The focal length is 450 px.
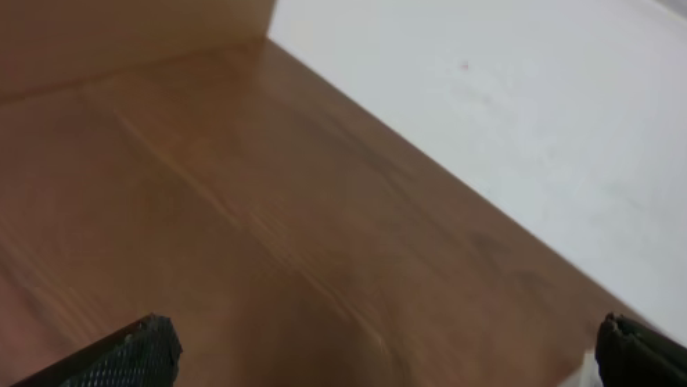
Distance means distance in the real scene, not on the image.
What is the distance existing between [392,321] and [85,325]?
295mm

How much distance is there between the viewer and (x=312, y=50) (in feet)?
2.65

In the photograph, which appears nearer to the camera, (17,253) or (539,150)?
(17,253)

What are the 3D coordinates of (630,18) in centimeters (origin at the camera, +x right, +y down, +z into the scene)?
(34.8, -21.2, 50.8)

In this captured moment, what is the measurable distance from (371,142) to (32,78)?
0.45 meters

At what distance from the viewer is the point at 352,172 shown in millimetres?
658

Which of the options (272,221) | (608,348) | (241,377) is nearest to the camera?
(608,348)

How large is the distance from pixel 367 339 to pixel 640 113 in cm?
44.6

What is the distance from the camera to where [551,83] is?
1.949 ft

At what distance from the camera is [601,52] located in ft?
1.78

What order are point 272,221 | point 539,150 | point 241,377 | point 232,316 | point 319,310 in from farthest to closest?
point 539,150 > point 272,221 > point 319,310 > point 232,316 > point 241,377

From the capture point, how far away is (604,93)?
1.839 feet

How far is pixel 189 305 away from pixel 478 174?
481 millimetres

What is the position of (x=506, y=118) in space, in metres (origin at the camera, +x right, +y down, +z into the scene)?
(0.245, -0.112, 0.654)

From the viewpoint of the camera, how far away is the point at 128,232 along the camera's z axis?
18.75 inches

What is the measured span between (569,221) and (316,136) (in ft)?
1.35

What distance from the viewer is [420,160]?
0.74 meters

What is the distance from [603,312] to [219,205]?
55.9 cm

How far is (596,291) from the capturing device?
0.66 m

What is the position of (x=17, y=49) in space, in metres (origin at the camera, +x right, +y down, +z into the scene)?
(-0.363, -0.161, 0.527)

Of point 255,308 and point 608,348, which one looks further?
point 255,308

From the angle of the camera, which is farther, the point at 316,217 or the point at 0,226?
the point at 316,217

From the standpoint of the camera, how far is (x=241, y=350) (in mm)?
431
